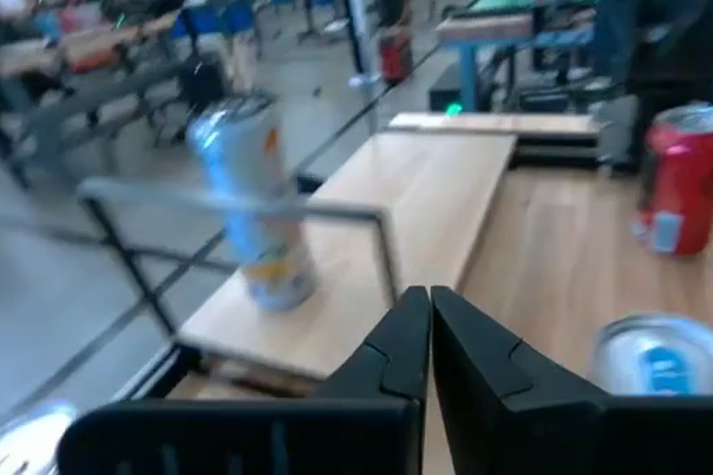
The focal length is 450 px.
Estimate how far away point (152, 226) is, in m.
2.405
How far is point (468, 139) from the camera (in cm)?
58.4
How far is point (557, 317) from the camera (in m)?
0.368
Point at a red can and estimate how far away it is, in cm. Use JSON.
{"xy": [692, 144], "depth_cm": 34.3}
